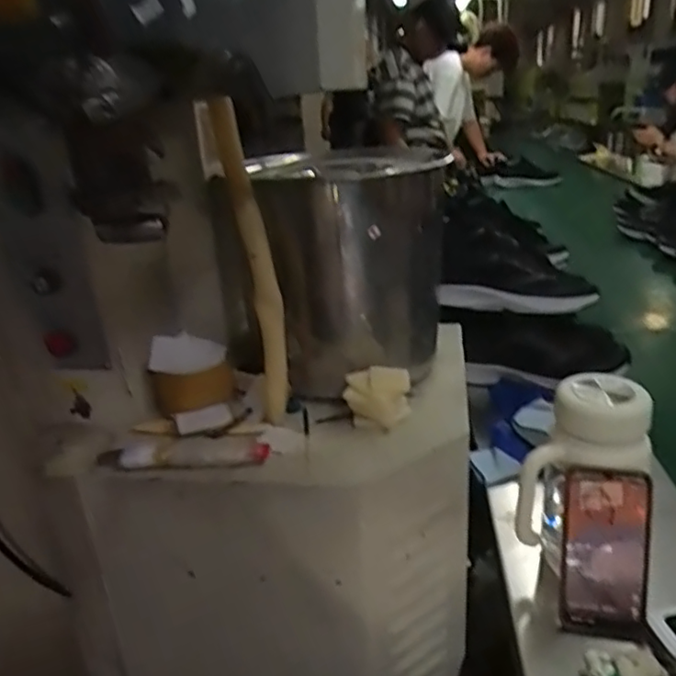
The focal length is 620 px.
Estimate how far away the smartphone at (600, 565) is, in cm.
58.9
